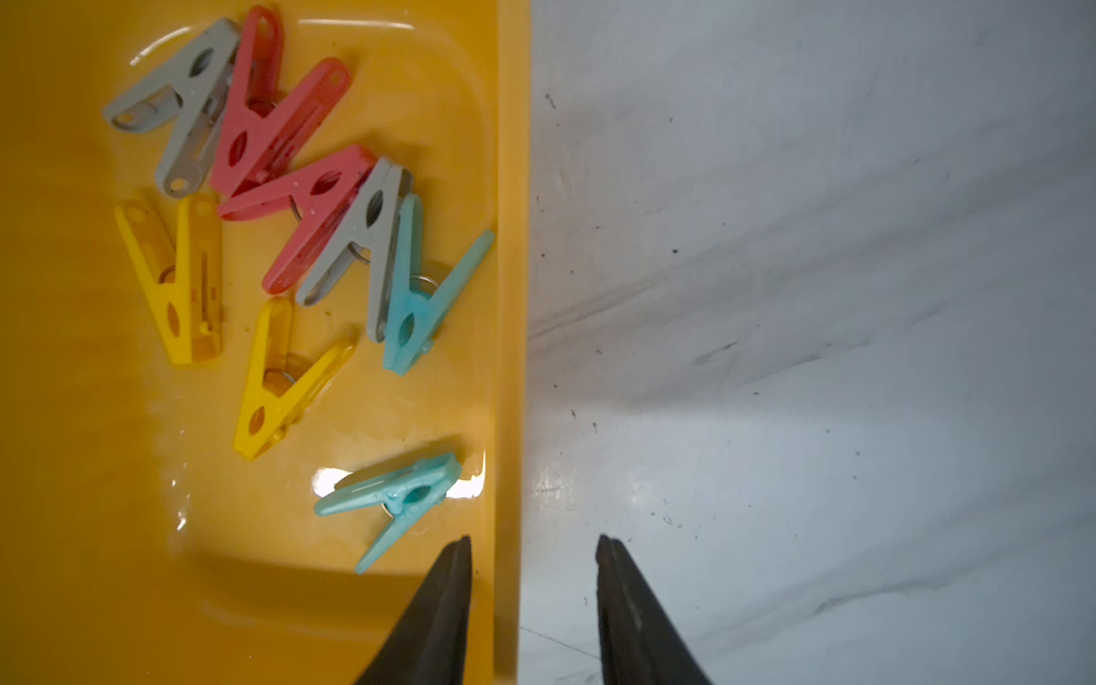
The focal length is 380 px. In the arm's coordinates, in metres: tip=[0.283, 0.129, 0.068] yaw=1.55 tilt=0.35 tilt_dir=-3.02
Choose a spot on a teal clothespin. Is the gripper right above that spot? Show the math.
Teal clothespin: at (412, 488)
Going straight down, the gripper lands at: (538, 561)
Error right in the picture: about -0.049 m
Error up in the picture: about -0.006 m, ignoring height (the point only appears above the landing spot because of the viewpoint)
Picture right, in the arm's axes = (cos(yaw), sin(yaw)) = (cos(1.55), sin(1.55)) = (0.021, 1.000)
Picture up, in the arm's axes = (-sin(yaw), cos(yaw)) = (-1.000, 0.021)
Move = error right * picture right + error up * picture up = -0.049 * (0.021, 1.000) + (-0.006) * (-1.000, 0.021) = (0.005, -0.049) m
Target = tip + move = (0.283, 0.129) + (0.005, -0.049) = (0.288, 0.080) m
Length of the move = sqrt(0.005^2 + (-0.049)^2) = 0.049 m
Lined up (within 0.02 m)? 0.049 >= 0.02, so no
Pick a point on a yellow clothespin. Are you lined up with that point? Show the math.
Yellow clothespin: at (177, 274)
Going straight down, the gripper lands at: (538, 561)
Error right in the picture: about -0.129 m
Error up in the picture: about 0.066 m
Picture right, in the arm's axes = (cos(yaw), sin(yaw)) = (cos(1.55), sin(1.55)) = (0.021, 1.000)
Picture up, in the arm's axes = (-sin(yaw), cos(yaw)) = (-1.000, 0.021)
Move = error right * picture right + error up * picture up = -0.129 * (0.021, 1.000) + 0.066 * (-1.000, 0.021) = (-0.069, -0.128) m
Target = tip + move = (0.283, 0.129) + (-0.069, -0.128) = (0.214, 0.001) m
Length of the move = sqrt((-0.069)^2 + (-0.128)^2) = 0.145 m
Lined up (within 0.02 m)? 0.145 >= 0.02, so no
